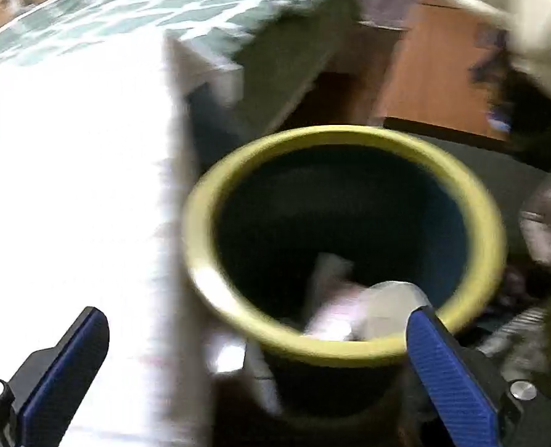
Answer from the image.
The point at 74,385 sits 8.2 centimetres from the camera.
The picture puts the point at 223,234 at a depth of 30.8 centimetres.
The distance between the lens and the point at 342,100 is 185.2 centimetres.
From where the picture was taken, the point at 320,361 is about 20.0 centimetres away.
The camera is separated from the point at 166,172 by 25.8 centimetres.
